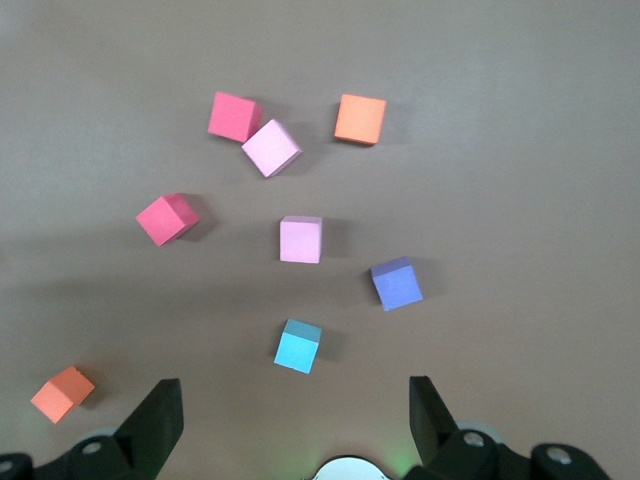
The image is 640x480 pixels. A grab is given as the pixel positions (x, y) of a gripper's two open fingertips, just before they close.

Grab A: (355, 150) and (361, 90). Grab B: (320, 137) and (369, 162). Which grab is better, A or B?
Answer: A

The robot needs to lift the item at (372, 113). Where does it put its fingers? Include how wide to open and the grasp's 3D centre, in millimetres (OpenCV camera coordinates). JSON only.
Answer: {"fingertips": [[333, 116], [387, 126]], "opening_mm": 84, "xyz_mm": [57, -182, 586]}

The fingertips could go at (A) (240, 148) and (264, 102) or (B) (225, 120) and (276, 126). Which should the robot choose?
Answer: A

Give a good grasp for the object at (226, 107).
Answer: [[237, 147], [269, 103]]

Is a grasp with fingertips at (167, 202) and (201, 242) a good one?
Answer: No

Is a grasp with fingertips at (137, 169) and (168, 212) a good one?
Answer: No

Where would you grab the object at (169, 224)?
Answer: [[156, 196], [184, 241]]

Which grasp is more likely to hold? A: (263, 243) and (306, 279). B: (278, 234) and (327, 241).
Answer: B

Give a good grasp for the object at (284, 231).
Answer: [[278, 238], [327, 239]]

